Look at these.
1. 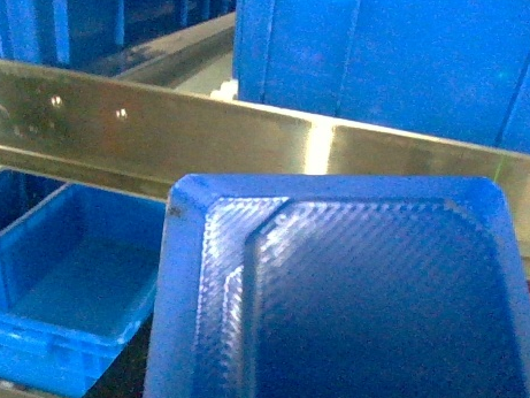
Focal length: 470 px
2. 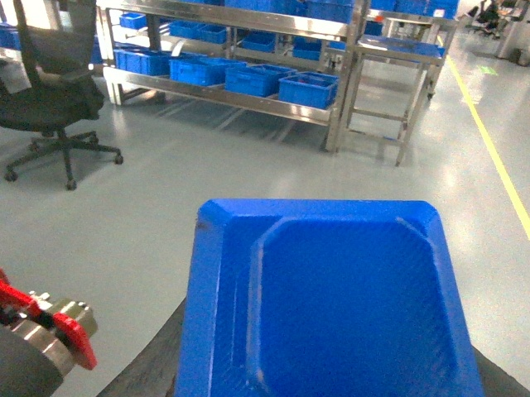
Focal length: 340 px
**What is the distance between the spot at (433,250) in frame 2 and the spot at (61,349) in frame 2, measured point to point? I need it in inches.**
18.2 inches

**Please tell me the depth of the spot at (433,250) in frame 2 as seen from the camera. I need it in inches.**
2.5 inches

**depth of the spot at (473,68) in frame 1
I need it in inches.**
13.4 inches

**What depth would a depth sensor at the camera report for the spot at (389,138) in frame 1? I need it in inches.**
12.4 inches

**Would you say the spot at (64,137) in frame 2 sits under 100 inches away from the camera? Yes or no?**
Yes

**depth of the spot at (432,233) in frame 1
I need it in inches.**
2.5 inches

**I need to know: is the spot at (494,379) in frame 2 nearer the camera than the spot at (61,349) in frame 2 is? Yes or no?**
Yes

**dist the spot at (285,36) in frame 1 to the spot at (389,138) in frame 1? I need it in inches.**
4.7 inches

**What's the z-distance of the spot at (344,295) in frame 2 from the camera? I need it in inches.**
2.5 inches

